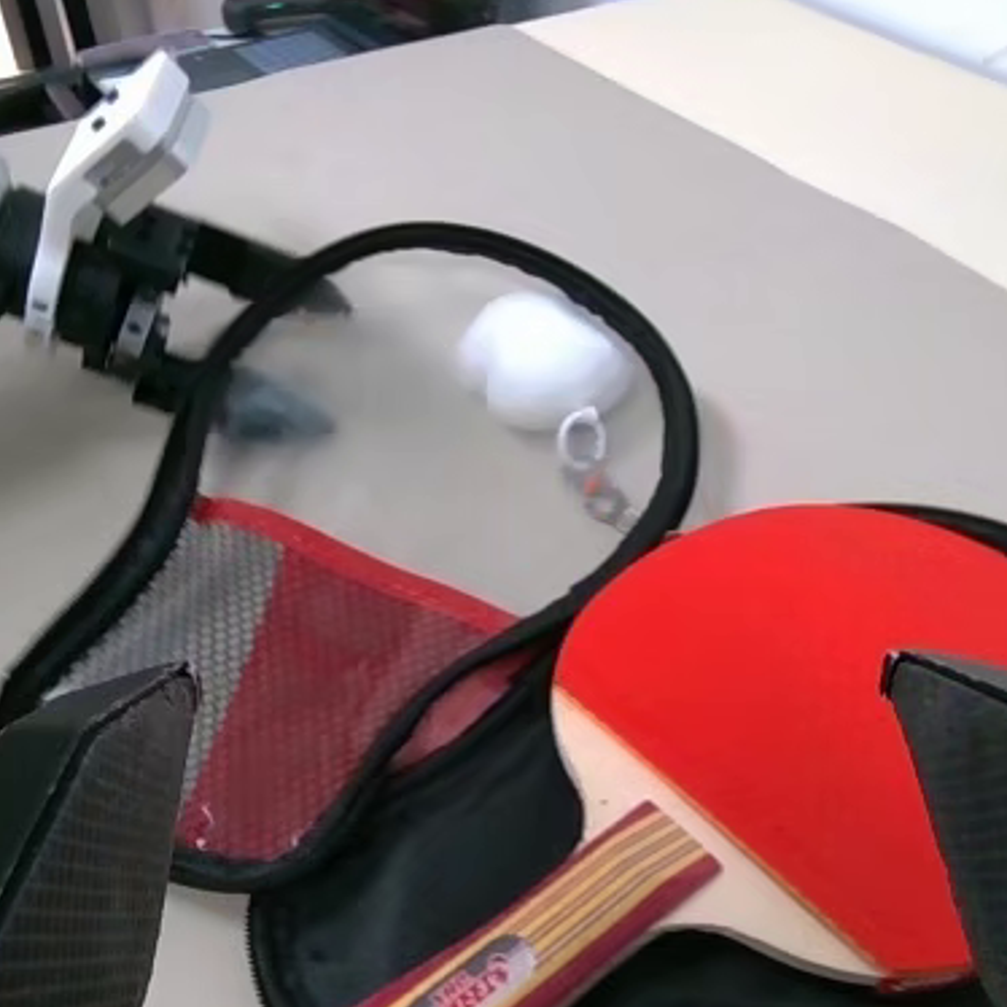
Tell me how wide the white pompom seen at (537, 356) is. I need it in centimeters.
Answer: approx. 5.7 centimeters
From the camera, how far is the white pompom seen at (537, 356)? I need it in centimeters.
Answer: approx. 40.5 centimeters
